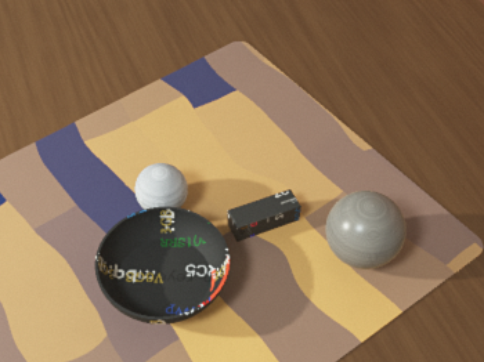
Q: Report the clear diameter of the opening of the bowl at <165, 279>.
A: about 90 millimeters
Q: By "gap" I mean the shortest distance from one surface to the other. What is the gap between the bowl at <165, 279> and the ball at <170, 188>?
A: about 5 millimeters
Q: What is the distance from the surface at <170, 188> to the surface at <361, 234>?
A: about 144 millimeters
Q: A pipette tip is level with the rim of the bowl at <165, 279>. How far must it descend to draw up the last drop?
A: about 22 millimeters
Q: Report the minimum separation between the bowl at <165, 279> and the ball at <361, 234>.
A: about 72 millimeters
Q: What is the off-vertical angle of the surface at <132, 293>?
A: about 90°
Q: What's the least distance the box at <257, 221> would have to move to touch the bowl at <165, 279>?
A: about 18 millimeters
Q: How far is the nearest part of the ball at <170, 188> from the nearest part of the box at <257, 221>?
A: about 34 millimeters
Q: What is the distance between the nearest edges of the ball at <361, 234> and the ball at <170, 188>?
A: about 108 millimeters
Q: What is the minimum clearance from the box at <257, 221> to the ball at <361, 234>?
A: about 25 millimeters
